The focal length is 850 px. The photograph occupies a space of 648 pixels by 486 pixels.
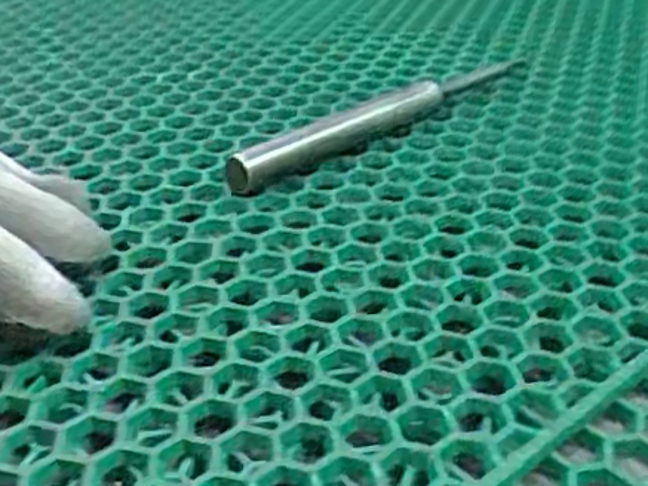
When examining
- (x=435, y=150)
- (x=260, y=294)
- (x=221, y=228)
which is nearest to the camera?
(x=260, y=294)

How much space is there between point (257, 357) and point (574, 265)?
0.087m

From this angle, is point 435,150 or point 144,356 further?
point 435,150

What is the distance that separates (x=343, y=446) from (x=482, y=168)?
4.87 inches

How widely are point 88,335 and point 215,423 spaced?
0.134ft

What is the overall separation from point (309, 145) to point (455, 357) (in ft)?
0.314

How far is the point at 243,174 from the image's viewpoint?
24.9 cm

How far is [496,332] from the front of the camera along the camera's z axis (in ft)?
0.647

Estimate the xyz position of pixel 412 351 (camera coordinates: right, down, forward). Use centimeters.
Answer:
(2.0, 2.5, 19.2)

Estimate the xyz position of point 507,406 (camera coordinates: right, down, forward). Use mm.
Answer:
(38, 34, 177)

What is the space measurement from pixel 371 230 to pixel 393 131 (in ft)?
0.193

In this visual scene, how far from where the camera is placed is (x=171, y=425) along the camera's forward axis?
17.3 cm

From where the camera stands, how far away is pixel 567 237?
0.761ft

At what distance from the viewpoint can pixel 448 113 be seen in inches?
11.81

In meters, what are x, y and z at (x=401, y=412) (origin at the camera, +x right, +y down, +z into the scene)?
(0.016, 0.035, 0.175)

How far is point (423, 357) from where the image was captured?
19.0 cm

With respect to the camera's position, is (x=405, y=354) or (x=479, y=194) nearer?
(x=405, y=354)

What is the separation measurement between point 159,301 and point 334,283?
1.71 inches

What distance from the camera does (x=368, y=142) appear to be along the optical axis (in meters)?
0.275

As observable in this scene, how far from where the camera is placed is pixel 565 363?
0.187 metres

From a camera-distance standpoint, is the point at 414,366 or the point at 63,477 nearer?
the point at 63,477

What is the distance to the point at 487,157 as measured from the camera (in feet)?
0.887

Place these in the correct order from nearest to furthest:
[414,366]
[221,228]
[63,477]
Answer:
1. [63,477]
2. [414,366]
3. [221,228]
